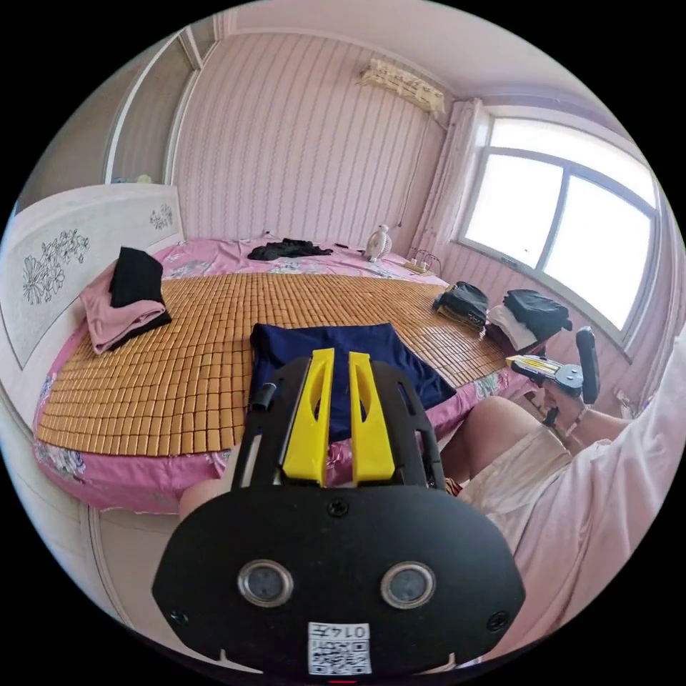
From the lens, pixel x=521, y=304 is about 771mm away.
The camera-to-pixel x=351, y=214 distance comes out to 2258mm.
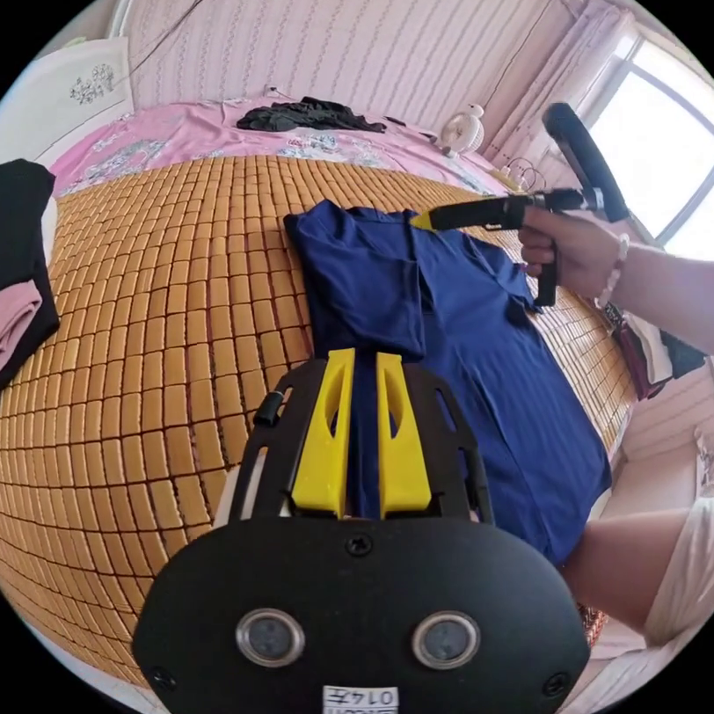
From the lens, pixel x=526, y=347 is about 409mm away.
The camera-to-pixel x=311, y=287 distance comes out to 340mm.
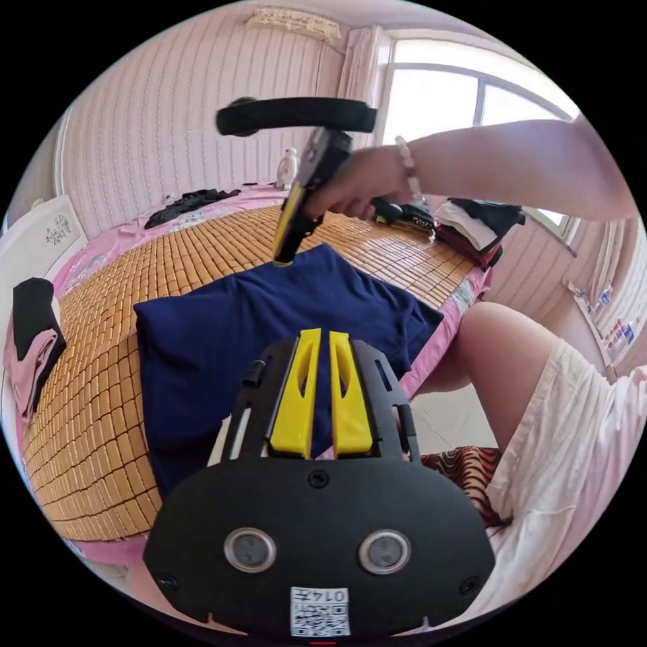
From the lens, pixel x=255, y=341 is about 296mm away.
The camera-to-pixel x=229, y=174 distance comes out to 1557mm.
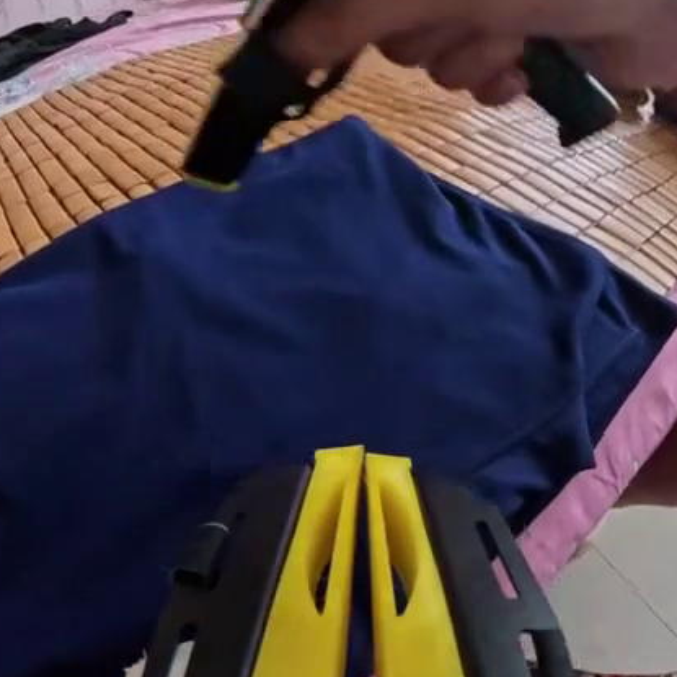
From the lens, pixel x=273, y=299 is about 310mm away.
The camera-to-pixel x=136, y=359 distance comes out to 276mm.
